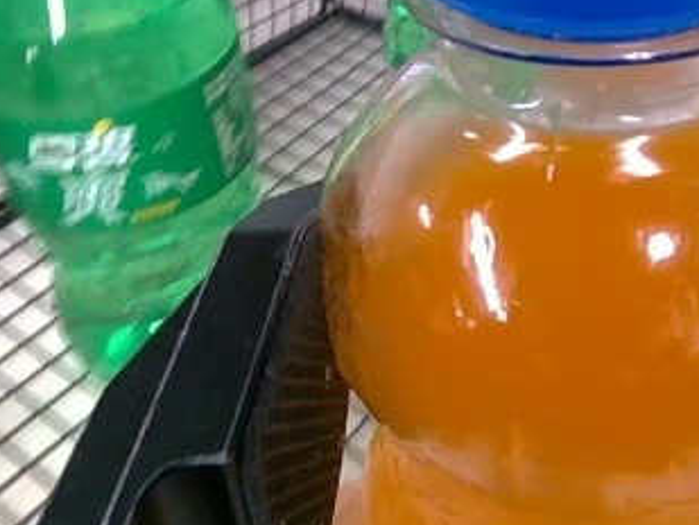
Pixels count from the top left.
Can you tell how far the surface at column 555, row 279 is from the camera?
2.6 inches

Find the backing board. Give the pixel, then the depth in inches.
backing board not found

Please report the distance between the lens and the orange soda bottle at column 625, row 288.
2.6 inches

